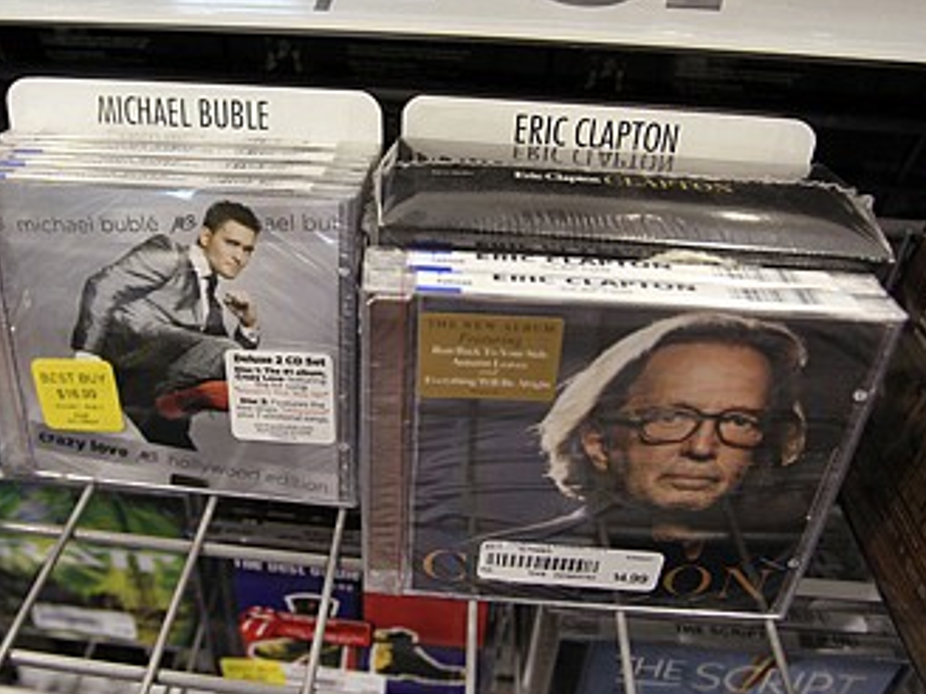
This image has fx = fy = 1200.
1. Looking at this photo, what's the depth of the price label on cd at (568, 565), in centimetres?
37.2 centimetres.
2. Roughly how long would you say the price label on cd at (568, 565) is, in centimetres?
5.6 centimetres.
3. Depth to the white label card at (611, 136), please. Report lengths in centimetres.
36.6 centimetres.
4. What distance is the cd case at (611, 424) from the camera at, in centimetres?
34.6 centimetres.
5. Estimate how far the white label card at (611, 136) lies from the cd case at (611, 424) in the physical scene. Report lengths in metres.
0.087 metres.
